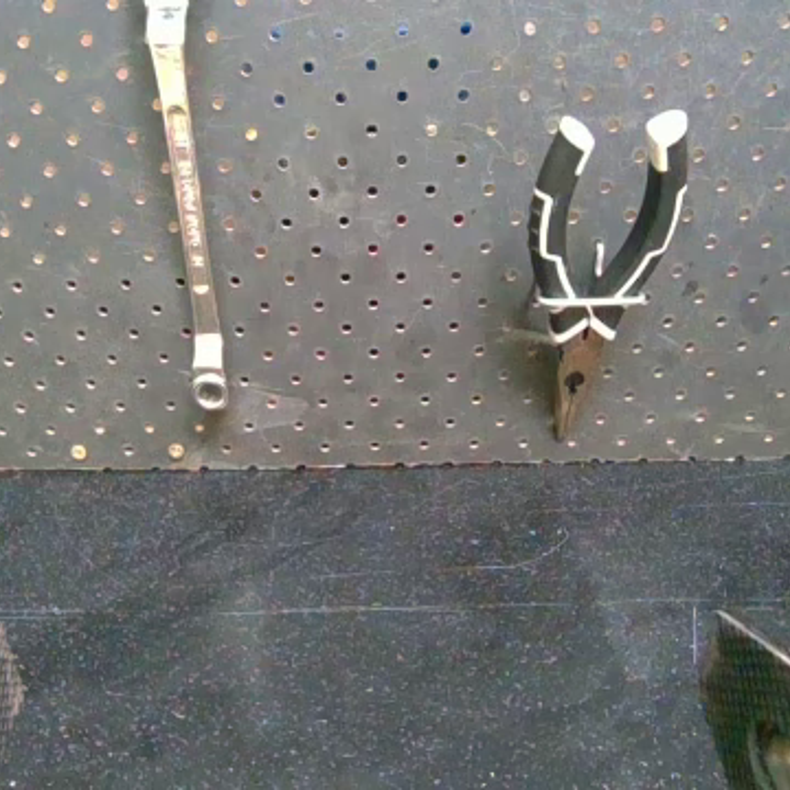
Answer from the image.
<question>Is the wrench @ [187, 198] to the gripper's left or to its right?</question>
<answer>Left</answer>
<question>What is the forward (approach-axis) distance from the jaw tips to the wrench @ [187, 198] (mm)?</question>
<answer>233 millimetres</answer>
